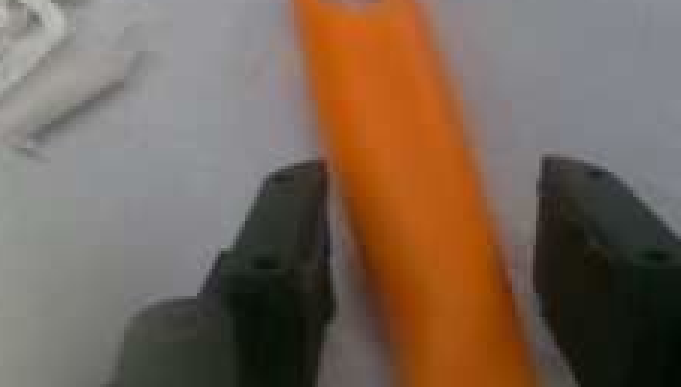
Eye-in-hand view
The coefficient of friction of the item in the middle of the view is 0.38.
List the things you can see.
A long orange object, two dark gripper fingers, a crumpled white item and a pale surface.
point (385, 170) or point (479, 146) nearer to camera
point (385, 170)
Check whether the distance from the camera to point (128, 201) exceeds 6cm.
yes
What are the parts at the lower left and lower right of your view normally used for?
They are normally used for gripping and holding objects.
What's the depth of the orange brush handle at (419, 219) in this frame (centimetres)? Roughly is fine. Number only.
9
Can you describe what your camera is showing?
A smooth orange, handle-like object lies on a pale surface between my two dark gripper fingers, with something white and crumpled at the top left.
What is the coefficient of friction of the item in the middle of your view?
It is 0.38.
